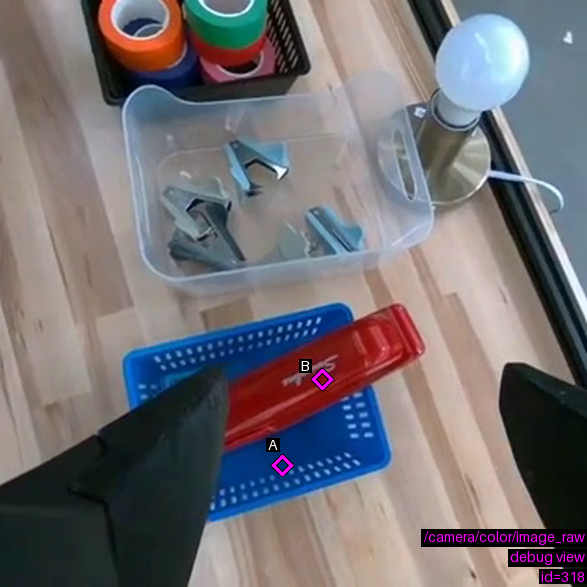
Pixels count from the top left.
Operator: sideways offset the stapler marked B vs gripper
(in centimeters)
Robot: 1.3 centimetres to the left.
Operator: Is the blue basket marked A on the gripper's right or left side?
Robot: Left.
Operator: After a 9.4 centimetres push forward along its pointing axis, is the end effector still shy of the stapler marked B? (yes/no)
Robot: Yes.
